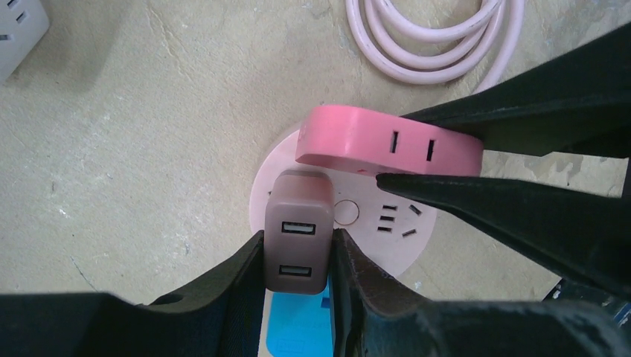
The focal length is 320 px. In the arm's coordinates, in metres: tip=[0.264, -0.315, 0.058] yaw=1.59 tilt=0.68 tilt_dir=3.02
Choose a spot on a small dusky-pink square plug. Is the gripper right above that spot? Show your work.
Small dusky-pink square plug: at (298, 211)
Spot straight below the gripper: (303, 233)
Gap right in the picture ≈ -0.004 m
Gap up in the picture ≈ 0.018 m
Picture right, in the arm's axes = (cos(yaw), sin(yaw)) = (cos(1.59), sin(1.59)) = (-0.019, 1.000)
Picture up, in the arm's axes = (-sin(yaw), cos(yaw)) = (-1.000, -0.019)
Move = gap right × picture right + gap up × picture up = -0.004 × (-0.019, 1.000) + 0.018 × (-1.000, -0.019) = (-0.018, -0.004) m
Goal = tip + move = (0.264, -0.315) + (-0.018, -0.004) = (0.246, -0.319) m
Length of the move = √((-0.018)² + (-0.004)²) = 0.018 m
Lined up (within 0.02 m)? 0.018 < 0.02, so yes
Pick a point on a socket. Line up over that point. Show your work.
Socket: at (24, 22)
Spot straight below the gripper: (303, 233)
Gap right in the picture ≈ -0.119 m
Gap up in the picture ≈ 0.093 m
Picture right, in the arm's axes = (cos(yaw), sin(yaw)) = (cos(1.59), sin(1.59)) = (-0.019, 1.000)
Picture up, in the arm's axes = (-sin(yaw), cos(yaw)) = (-1.000, -0.019)
Move = gap right × picture right + gap up × picture up = -0.119 × (-0.019, 1.000) + 0.093 × (-1.000, -0.019) = (-0.091, -0.121) m
Goal = tip + move = (0.264, -0.315) + (-0.091, -0.121) = (0.173, -0.436) m
Length of the move = √((-0.091)² + (-0.121)²) = 0.151 m
Already lined up (within 0.02 m)? 0.151 ≥ 0.02, so no
